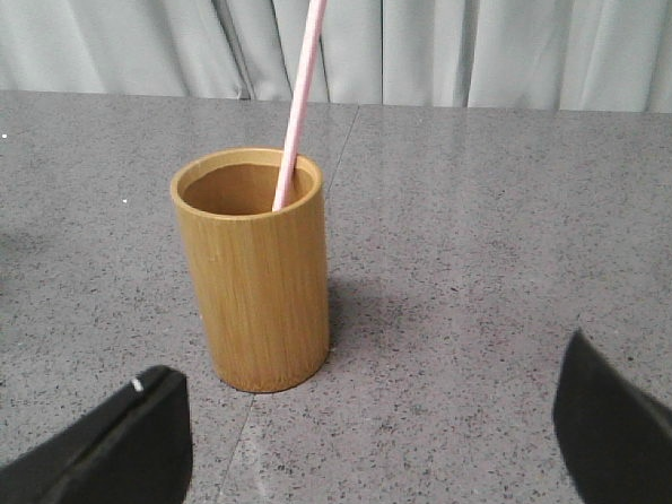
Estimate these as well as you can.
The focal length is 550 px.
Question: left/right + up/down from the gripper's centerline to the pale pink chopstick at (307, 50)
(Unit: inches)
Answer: 1.2 inches to the left and 2.6 inches up.

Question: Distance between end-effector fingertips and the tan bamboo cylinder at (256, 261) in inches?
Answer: Looks like 7.1 inches.

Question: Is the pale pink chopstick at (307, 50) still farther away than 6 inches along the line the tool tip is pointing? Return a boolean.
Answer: true

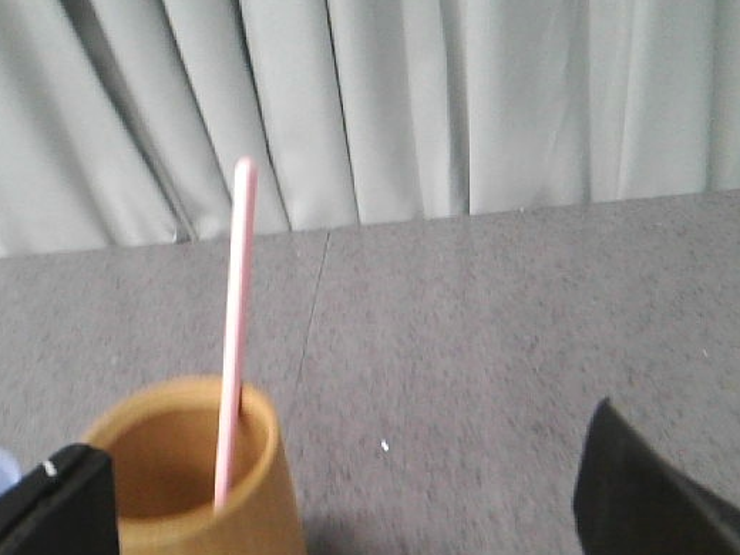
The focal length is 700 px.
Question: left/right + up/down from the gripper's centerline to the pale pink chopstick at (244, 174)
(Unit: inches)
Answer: 1.4 inches to the left and 0.8 inches up.

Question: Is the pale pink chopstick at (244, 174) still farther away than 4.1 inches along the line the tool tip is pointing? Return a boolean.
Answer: true

